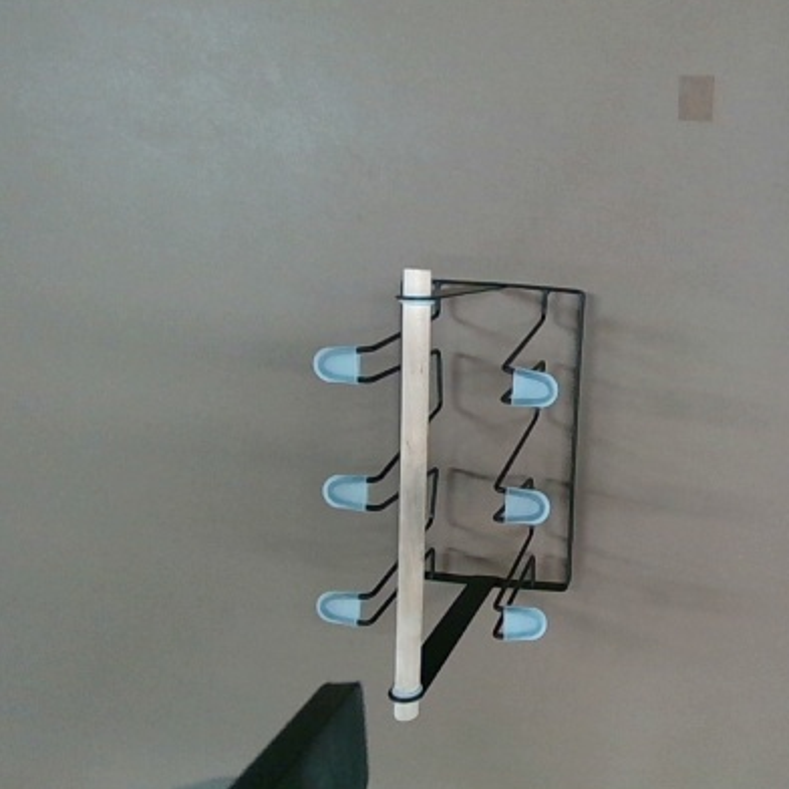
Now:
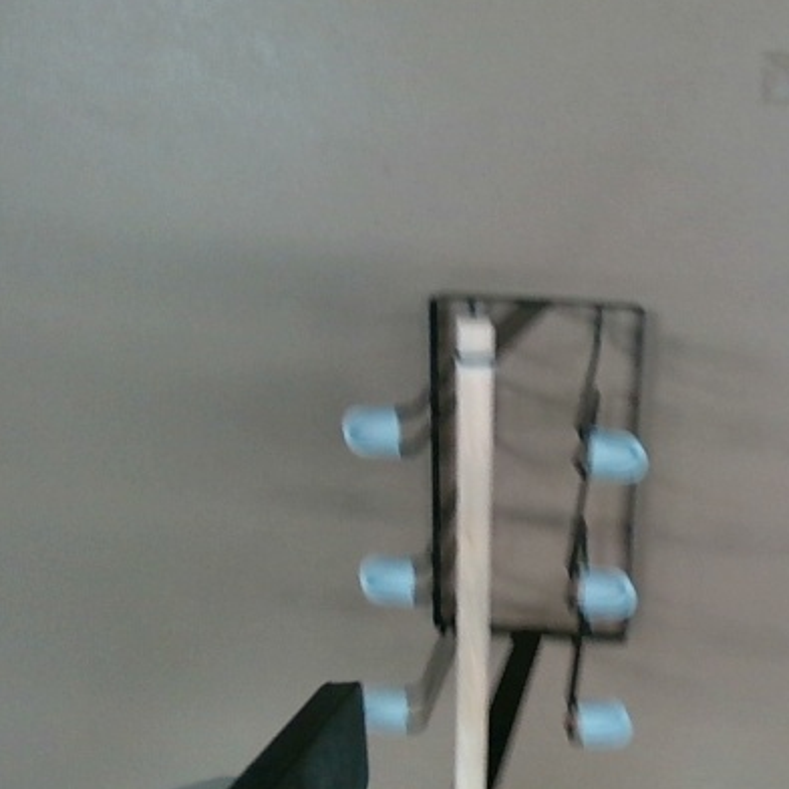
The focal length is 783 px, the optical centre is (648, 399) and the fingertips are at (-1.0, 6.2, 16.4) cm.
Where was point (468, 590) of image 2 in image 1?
[406, 490]
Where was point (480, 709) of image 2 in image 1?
[417, 600]
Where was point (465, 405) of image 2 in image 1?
[407, 334]
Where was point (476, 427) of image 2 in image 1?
[414, 350]
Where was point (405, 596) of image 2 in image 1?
[358, 503]
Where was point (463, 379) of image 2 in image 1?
[406, 313]
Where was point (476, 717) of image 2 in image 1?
[413, 606]
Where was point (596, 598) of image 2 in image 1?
[518, 509]
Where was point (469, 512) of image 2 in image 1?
[408, 422]
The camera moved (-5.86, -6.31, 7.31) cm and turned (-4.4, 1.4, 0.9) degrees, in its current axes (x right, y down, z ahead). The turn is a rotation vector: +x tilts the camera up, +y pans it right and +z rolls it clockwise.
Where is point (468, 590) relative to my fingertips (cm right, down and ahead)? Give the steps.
Same point in image 1: (406, 490)
Lens distortion: small
Corrected for the turn = (406, 490) rotated by (4.4, -1.4, -0.9) degrees = (387, 434)
Shift in y = 434 − 590 = -156 px
Pixels from centre = 434 − 399 = 35 px
Depth = (focal length × move down − pixels from centre × move ahead) ÷ shift = (783 × (-6.31) − 35 × 7.31) ÷ (-156) = (-4940.73 − 255.85) ÷ (-156) = -5196.58 ÷ (-156) = 33.3 cm
Right of the camera = (x − centre x) × depth ÷ focal length = (468 − 648) × 33.3 ÷ 783 = -7.7 cm
Down from the camera = (y − centre y) × depth ÷ focal length = (590 − 399) × 33.3 ÷ 783 = 8.1 cm
From the fingertips = (right, down, depth) − fingertips = (-7.7, 8.1, 33.3) − (-1.0, 6.2, 16.4) = (-6.7, 1.9, 16.9) cm
Between the fingers? no
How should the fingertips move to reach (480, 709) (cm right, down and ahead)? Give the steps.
Same point in image 1: (417, 600)
Lens distortion: small
Corrected for the turn = (417, 600) rotated by (4.4, -1.4, -0.9) degrees = (403, 542)
Shift in y = 542 − 709 = -167 px
Pixels from centre = 542 − 399 = 143 px
Depth = (focal length × move down − pixels from centre × move ahead) ÷ shift = (783 × (-6.31) − 143 × 7.31) ÷ (-167) = (-4940.73 − 1045.33) ÷ (-167) = -5986.06 ÷ (-167) = 35.8 cm
Right of the camera = (x − centre x) × depth ÷ focal length = (480 − 648) × 35.8 ÷ 783 = -7.7 cm
Down from the camera = (y − centre y) × depth ÷ focal length = (709 − 399) × 35.8 ÷ 783 = 14.2 cm
From the fingertips = (right, down, depth) − fingertips = (-7.7, 14.2, 35.8) − (-1.0, 6.2, 16.4) = (-6.7, 8.0, 19.4) cm
Between the fingers? no
